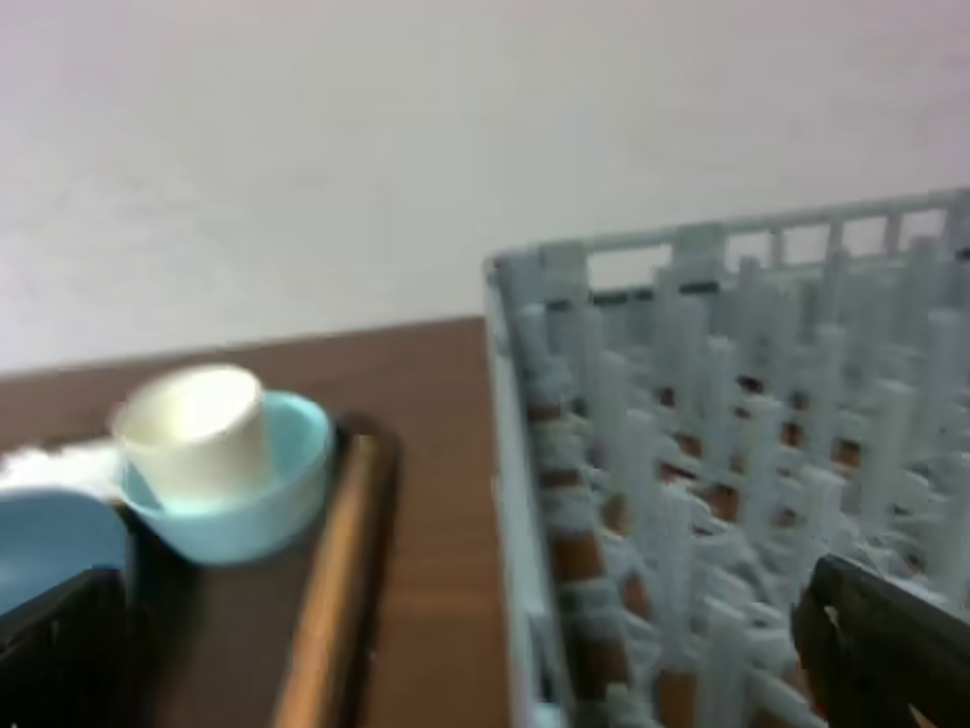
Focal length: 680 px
**Question:** In a sideways sweep starting at the far right edge of the camera view, does the gripper line up with the white cup before or after its current spot?
**Answer:** After.

**Question:** For the white cup to stay on its side of the gripper but get farther away, must it move left or right in the camera's view?
**Answer:** Left.

